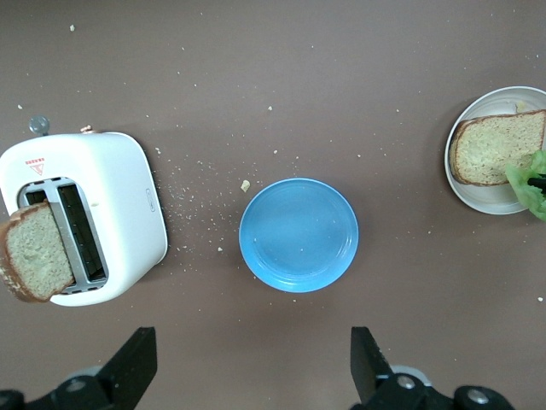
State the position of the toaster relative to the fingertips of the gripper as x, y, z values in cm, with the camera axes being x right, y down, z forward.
[-21.0, -10.0, 23.4]

